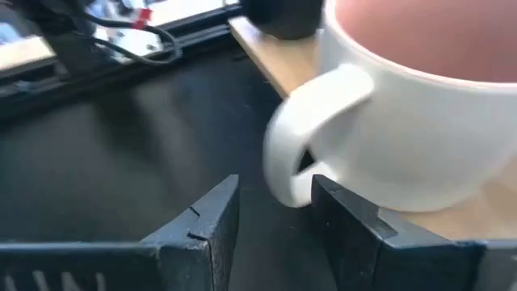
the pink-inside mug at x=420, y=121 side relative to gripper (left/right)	Right
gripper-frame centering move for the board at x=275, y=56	Right: 0.5 centimeters / up: 4.8 centimeters
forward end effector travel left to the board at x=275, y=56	16.0 centimeters
